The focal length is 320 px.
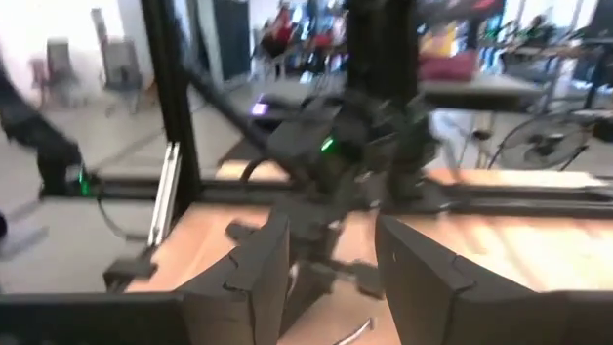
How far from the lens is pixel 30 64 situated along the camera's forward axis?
3813 millimetres

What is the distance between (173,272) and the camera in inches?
15.43

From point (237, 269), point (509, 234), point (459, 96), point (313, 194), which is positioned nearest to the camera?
point (237, 269)

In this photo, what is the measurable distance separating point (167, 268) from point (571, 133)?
2948mm

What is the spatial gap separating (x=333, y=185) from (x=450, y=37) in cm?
95.4

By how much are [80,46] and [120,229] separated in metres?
4.738

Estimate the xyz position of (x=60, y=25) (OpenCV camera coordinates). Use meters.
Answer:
(-3.028, -1.800, 3.849)

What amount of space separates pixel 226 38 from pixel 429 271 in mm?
5141

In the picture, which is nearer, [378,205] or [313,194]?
[313,194]

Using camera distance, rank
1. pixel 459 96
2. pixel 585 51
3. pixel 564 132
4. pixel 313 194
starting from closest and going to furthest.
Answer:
1. pixel 313 194
2. pixel 459 96
3. pixel 564 132
4. pixel 585 51

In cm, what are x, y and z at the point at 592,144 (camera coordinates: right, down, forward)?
(295.4, -29.2, 325.7)

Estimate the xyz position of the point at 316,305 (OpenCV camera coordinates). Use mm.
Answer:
(11, 145, 345)

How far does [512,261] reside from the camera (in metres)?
0.408

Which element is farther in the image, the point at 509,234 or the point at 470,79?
the point at 470,79

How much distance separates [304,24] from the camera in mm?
4122

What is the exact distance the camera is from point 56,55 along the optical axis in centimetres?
392.9

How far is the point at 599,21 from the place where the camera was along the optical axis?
3.538 m

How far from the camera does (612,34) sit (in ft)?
11.365

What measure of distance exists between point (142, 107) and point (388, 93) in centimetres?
458.4

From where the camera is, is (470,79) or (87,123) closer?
(470,79)

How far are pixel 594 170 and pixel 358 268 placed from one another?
11.072 feet

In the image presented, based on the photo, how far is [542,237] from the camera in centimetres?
45.4

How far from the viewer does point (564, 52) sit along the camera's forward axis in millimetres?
3836
